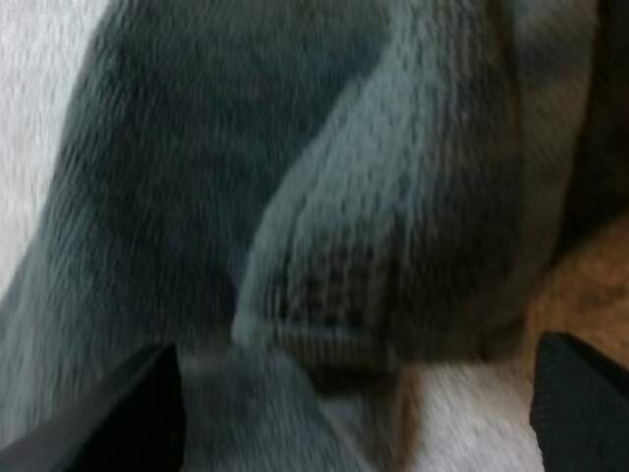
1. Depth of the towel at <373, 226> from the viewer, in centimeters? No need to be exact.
Around 12 centimeters
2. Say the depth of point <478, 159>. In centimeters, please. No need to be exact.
Around 12 centimeters
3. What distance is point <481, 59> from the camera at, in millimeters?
Around 117 millimeters
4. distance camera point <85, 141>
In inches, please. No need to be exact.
Around 6 inches
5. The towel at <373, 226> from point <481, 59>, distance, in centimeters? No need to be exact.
Around 4 centimeters
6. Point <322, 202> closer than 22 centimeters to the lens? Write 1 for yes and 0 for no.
1
